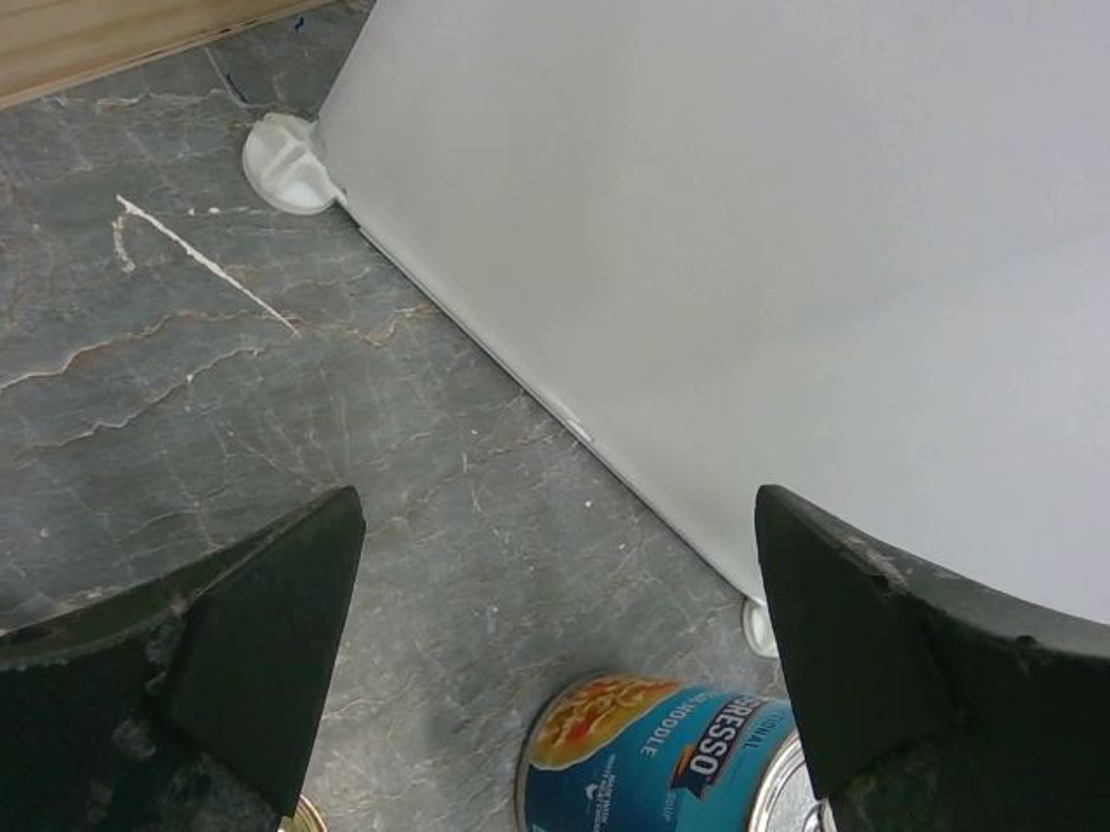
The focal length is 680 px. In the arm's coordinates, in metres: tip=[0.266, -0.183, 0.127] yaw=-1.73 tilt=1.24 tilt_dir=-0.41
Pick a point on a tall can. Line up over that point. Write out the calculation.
Tall can: at (630, 753)
Going straight down, the gripper lands at: (369, 543)
Offset right in the image ≈ 0.072 m
Offset up in the image ≈ -0.068 m
Image right, in the arm's axes = (cos(yaw), sin(yaw)) = (cos(-1.73), sin(-1.73)) = (-0.159, -0.987)
Image up, in the arm's axes = (-sin(yaw), cos(yaw)) = (0.987, -0.159)
Move = offset right × image right + offset up × image up = 0.072 × (-0.159, -0.987) + (-0.068) × (0.987, -0.159) = (-0.079, -0.060) m
Goal = tip + move = (0.266, -0.183) + (-0.079, -0.060) = (0.187, -0.243) m
Distance to move = √((-0.079)² + (-0.060)²) = 0.099 m
Lined up before moving (within 0.02 m)? 0.099 ≥ 0.02, so no
